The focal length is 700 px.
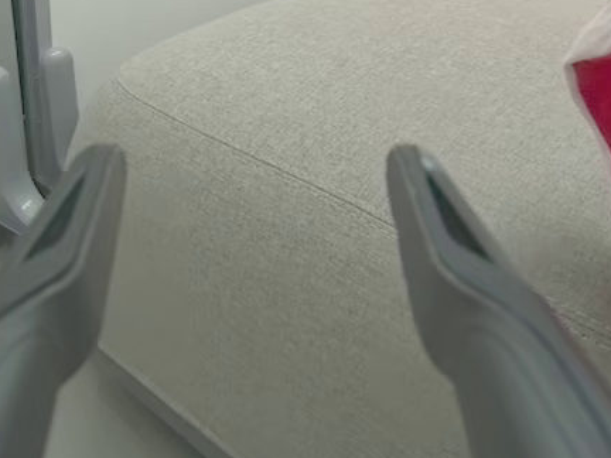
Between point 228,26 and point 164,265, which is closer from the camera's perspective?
point 164,265

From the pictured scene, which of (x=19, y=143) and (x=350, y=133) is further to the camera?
(x=19, y=143)

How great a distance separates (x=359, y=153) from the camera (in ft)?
1.307

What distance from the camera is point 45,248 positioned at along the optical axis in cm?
8.5

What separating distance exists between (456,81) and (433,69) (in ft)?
0.061

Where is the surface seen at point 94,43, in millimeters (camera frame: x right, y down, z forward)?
(-247, -216, 777)

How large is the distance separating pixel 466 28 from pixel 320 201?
221 mm

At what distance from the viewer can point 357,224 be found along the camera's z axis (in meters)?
0.377

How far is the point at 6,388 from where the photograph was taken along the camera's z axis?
7.1 centimetres

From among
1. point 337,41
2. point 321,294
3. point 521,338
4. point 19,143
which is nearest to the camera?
point 521,338

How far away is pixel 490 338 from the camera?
0.071 meters

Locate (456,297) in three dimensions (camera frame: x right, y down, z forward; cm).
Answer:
(1.6, 0.7, 7.7)

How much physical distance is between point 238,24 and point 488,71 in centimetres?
20.4

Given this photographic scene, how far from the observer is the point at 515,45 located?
0.499 meters

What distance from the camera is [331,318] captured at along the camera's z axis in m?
0.387

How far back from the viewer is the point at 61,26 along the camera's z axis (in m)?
0.729

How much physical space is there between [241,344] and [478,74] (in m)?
0.234

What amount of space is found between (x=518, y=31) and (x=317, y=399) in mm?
308

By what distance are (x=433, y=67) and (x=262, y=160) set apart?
14.1 centimetres

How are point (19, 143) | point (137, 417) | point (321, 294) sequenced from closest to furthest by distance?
point (321, 294) < point (137, 417) < point (19, 143)

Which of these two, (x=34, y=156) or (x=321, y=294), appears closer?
(x=321, y=294)

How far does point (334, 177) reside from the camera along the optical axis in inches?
15.47

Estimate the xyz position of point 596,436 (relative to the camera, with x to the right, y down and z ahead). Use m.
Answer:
(0.024, 0.017, 0.062)
